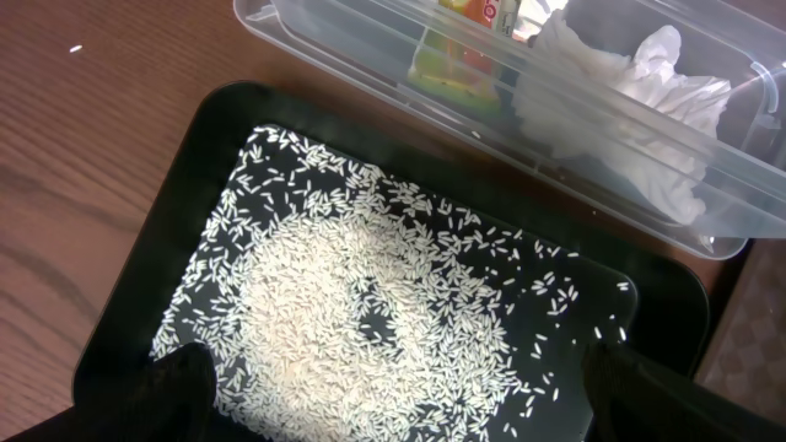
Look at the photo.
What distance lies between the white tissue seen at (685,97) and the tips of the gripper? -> Roughly 207 mm.
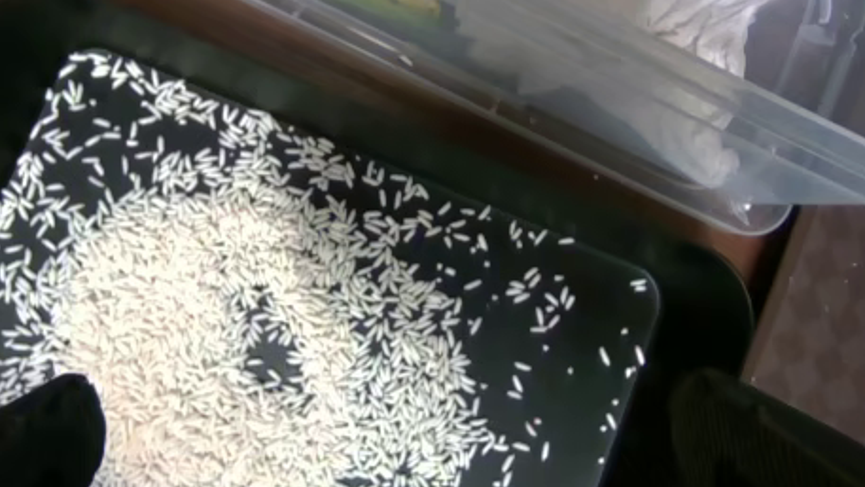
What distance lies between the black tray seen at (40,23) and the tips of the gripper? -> Roughly 185 mm.
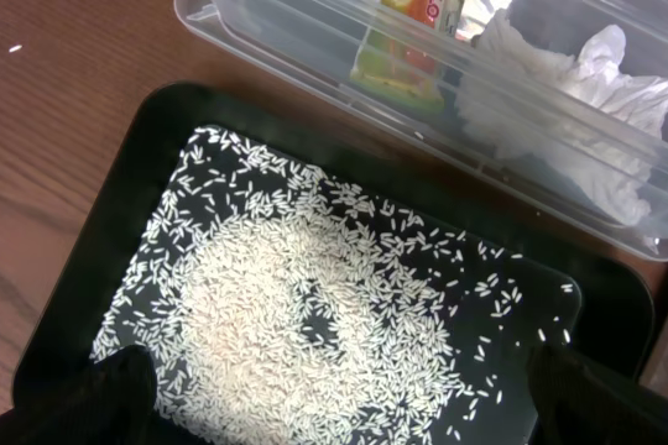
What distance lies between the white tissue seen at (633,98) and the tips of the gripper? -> Roughly 207 mm.
